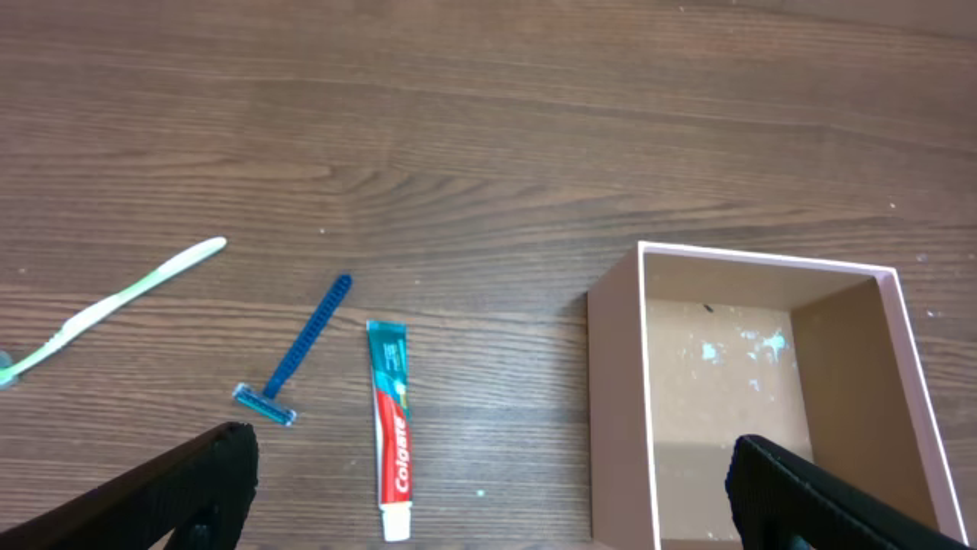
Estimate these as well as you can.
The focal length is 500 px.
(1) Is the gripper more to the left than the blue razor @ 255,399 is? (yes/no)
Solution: no
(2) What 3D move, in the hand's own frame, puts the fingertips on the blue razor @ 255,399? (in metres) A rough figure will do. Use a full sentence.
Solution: Measured from the fingertips in gripper coordinates, the blue razor @ 255,399 lies 0.16 m to the left, 0.15 m down and 0.20 m forward.
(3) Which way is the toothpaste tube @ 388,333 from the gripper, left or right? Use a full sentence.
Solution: For alignment with the toothpaste tube @ 388,333, the direction of travel is left.
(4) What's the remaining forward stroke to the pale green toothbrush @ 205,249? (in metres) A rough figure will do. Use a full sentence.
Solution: Along the tool axis, the pale green toothbrush @ 205,249 sits beyond the tool tip by 0.27 m.
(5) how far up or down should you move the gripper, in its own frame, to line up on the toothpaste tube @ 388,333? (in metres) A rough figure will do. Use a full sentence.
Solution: The up/down offset of the toothpaste tube @ 388,333 from the tool axis, in the gripper's frame, is 0.12 m down.
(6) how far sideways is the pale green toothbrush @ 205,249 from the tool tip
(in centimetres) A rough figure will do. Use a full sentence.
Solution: The lateral move that lines the hand up with the pale green toothbrush @ 205,249 is 22 cm to the left.
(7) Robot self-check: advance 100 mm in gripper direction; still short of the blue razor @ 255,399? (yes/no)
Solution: yes
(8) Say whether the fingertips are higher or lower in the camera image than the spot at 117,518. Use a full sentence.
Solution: In the camera image, the fingertips appear higher than the spot at 117,518.
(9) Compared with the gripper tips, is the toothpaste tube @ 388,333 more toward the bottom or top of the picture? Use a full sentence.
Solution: The toothpaste tube @ 388,333 is nearer the top of the picture than the gripper tips.
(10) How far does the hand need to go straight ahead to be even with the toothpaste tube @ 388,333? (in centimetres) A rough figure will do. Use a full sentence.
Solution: For the fingertips to be even with the toothpaste tube @ 388,333, the arm must advance 24 cm.
